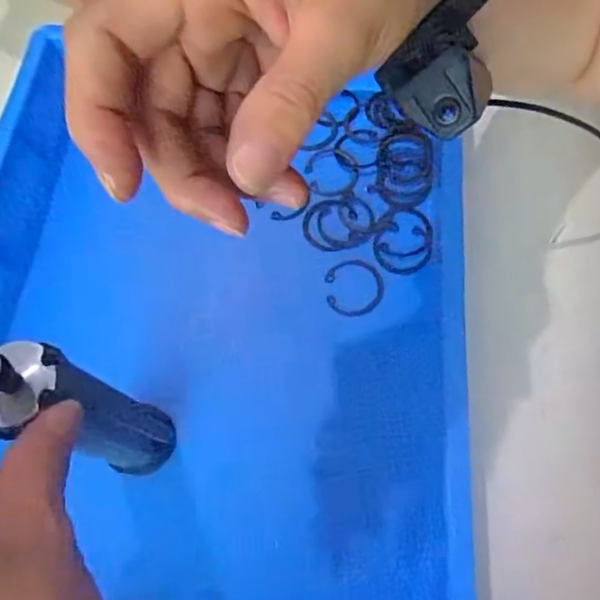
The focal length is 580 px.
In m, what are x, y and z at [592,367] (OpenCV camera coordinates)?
(0.166, 0.038, 0.312)

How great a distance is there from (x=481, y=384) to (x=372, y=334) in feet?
0.229

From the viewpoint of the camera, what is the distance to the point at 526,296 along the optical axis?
0.330 m

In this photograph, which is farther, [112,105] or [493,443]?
[493,443]

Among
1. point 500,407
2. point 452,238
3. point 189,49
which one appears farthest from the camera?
point 452,238

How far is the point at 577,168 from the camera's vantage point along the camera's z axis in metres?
0.390

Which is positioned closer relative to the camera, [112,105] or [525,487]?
[112,105]

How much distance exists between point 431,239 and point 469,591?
0.199 meters

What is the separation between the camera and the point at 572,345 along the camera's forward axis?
317mm

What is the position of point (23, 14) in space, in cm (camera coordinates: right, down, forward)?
(-23.2, -24.3, 50.8)

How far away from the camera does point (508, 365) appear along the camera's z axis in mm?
319

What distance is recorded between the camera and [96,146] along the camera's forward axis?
15.9cm

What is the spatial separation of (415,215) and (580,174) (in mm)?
130

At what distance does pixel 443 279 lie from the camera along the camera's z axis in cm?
34.5

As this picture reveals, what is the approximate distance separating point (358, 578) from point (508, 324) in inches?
6.32

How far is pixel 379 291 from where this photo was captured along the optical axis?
1.143 ft

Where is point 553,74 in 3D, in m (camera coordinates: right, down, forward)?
(0.158, -0.140, 0.341)

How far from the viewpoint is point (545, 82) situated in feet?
1.129

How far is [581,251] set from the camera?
0.346m

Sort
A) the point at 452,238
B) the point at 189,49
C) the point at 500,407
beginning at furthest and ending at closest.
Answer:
the point at 452,238
the point at 500,407
the point at 189,49

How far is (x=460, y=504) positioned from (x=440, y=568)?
3.4cm

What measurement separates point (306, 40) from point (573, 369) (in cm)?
24.1

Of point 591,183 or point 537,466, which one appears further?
point 591,183
